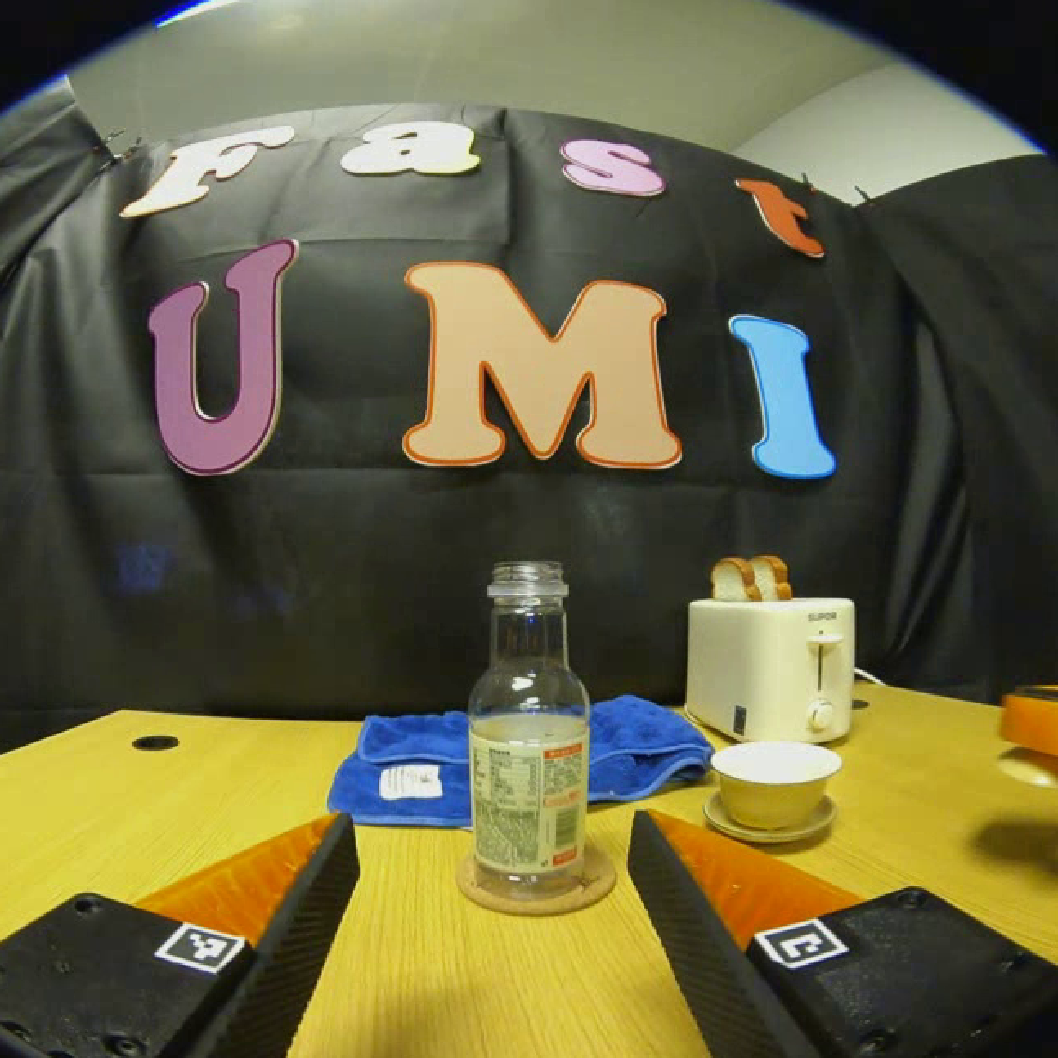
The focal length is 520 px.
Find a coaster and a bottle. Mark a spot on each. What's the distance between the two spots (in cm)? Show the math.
Coaster: at (597, 872), depth: about 27.6 cm
Bottle: at (525, 712), depth: about 24.3 cm
Gap in the image plane: about 14.0 cm
Depth gap = 27.6 - 24.3 = 3.3 cm
Total distance = sqrt(gap in the image plane^2 + depth gap^2) = sqrt(14.0^2 + 3.3^2) = 14.4 cm
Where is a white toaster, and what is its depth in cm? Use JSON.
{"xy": [772, 646], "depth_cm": 41.4}
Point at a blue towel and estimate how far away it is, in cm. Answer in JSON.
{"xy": [401, 782], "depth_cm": 43.5}
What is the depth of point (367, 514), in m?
0.580
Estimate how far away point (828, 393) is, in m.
0.654
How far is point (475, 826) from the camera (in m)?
0.262
